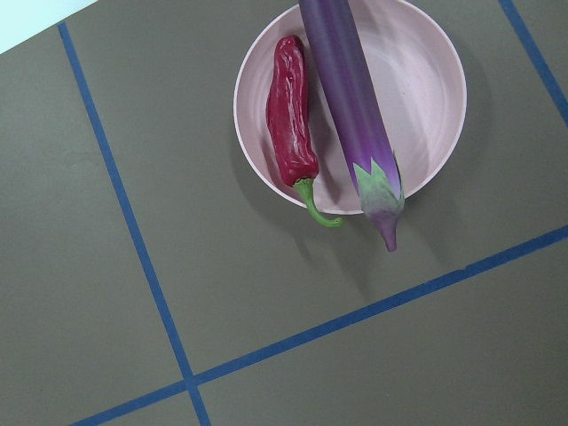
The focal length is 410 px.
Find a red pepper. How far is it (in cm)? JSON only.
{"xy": [291, 116], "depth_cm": 35.2}
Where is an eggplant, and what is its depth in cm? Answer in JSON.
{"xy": [346, 98], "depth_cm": 33.1}
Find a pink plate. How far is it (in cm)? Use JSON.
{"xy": [426, 98], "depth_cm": 36.7}
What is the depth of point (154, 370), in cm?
39.7
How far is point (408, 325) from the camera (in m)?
0.361
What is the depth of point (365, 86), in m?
0.332
